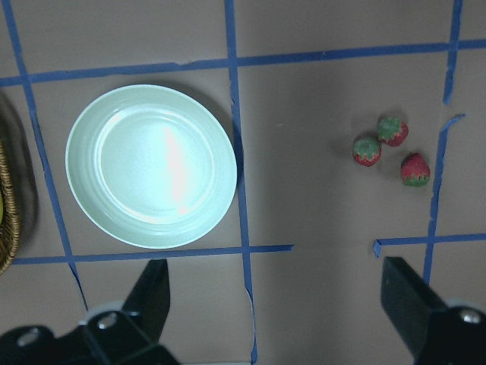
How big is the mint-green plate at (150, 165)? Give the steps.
Actual size ≈ 19.6 cm
Edge pixels: (73, 128), (228, 205)
Size in the image = √((228 - 73)² + (205 - 128)²) = 173 px
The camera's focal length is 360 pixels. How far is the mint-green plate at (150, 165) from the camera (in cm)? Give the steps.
Depth = focal length × actual size / size in the image = 360 × 19.6 / 173 = 40.8 cm
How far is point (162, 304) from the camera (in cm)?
13.3
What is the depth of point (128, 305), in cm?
11.0
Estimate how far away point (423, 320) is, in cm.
11.0
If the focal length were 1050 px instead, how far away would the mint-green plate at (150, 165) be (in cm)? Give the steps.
Depth = focal length × actual size / size in the image = 1050 × 19.6 / 173 = 119.0 cm
